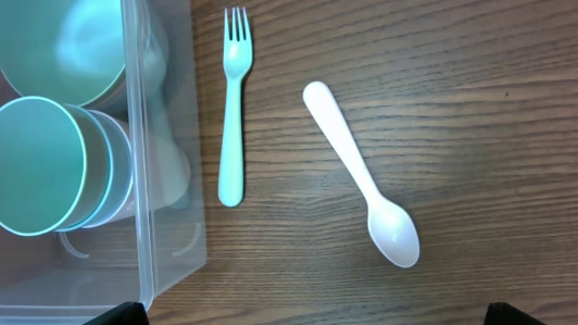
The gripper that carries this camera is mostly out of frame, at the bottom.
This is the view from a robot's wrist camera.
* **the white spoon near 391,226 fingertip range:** 182 mm.
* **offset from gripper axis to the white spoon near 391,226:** Right: 61 mm, down: 61 mm.
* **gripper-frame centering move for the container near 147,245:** Left: 98 mm, down: 45 mm.
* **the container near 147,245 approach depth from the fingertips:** 107 mm.
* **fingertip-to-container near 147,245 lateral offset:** Left: 98 mm.
